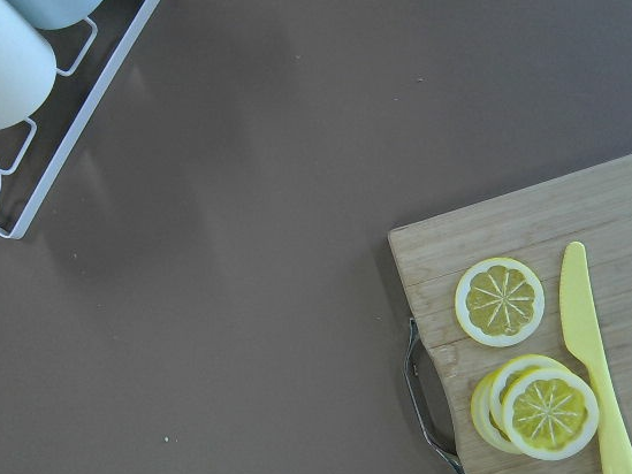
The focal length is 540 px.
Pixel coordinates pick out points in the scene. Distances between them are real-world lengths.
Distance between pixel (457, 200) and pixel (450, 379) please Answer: Roughly 4.9in
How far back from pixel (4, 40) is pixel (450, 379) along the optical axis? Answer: Roughly 2.7in
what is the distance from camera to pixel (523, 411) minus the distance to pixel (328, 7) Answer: Roughly -2.5in
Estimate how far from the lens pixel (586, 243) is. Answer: Roughly 14.2in
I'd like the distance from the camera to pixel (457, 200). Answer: Roughly 15.1in
